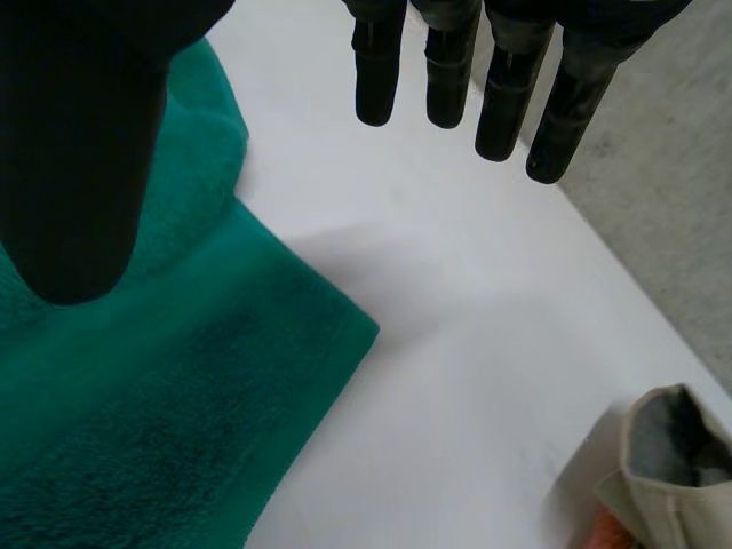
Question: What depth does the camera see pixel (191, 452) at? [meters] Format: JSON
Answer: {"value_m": 0.17}

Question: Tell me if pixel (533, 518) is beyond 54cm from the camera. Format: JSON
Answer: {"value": false}

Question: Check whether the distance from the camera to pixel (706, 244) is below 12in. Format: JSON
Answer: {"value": false}

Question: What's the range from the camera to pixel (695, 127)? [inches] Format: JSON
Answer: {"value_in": 19}

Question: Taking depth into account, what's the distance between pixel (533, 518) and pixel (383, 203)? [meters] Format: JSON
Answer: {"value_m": 0.22}

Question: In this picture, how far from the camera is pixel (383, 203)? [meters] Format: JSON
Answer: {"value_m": 0.33}

